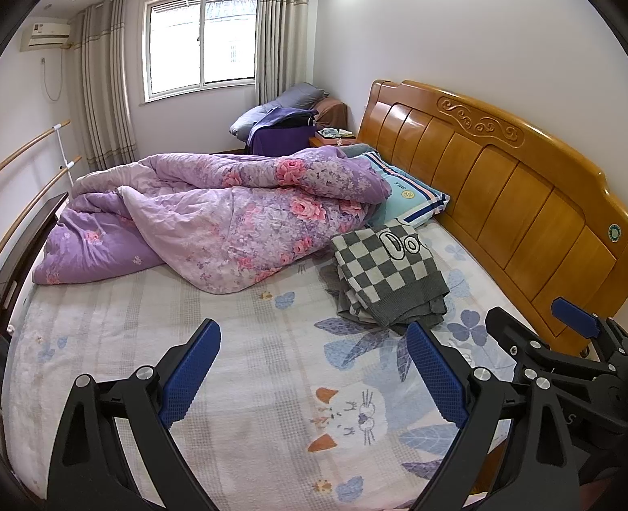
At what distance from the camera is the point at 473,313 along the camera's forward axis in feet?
2.27

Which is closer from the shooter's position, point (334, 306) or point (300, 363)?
point (300, 363)

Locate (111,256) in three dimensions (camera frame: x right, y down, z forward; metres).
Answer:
(-0.735, 0.006, 0.681)

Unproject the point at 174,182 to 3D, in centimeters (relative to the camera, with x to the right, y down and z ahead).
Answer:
(-72.7, -38.0, 110.9)

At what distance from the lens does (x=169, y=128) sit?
2.30 meters

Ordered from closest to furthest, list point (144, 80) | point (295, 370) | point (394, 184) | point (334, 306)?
point (295, 370)
point (334, 306)
point (394, 184)
point (144, 80)

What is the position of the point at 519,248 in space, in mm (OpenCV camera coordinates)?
(734, -26, 667)

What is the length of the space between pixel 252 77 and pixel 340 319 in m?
2.90

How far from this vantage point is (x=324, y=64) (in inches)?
81.12

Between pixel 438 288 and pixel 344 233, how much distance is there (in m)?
0.36

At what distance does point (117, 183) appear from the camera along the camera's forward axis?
0.97m

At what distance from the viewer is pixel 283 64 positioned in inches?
86.37

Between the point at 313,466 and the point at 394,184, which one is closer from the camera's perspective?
the point at 313,466

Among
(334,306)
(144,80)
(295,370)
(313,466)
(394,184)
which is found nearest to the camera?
(313,466)

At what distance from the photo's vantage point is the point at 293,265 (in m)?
0.84

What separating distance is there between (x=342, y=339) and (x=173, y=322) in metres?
0.49

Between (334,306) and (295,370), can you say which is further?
(334,306)

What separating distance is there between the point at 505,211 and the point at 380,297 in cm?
59.4

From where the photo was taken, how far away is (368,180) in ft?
2.74

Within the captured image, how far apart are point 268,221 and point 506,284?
0.90 metres

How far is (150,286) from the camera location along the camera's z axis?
711mm

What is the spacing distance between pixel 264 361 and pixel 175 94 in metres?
2.94

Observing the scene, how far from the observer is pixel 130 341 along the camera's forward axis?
1.815ft
